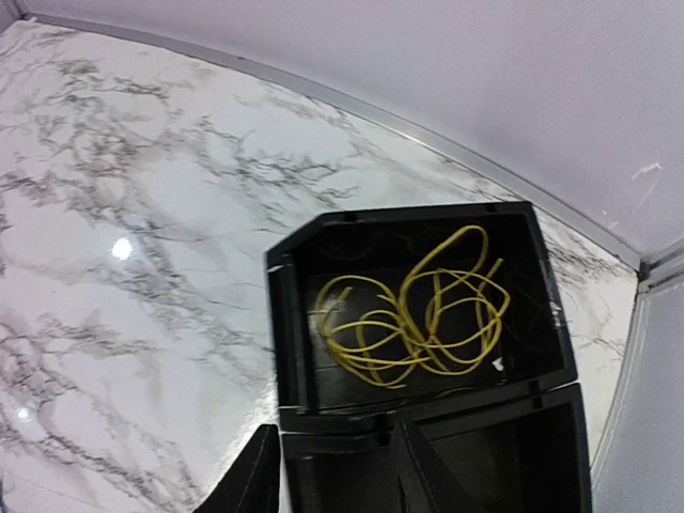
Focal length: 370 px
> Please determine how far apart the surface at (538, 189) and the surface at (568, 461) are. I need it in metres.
0.250 m.
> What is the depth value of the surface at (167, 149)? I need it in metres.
0.320 m.
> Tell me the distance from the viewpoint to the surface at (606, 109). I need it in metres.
0.221 m.
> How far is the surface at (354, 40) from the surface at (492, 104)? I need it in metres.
0.137 m.
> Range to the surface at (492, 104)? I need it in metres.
0.285 m.
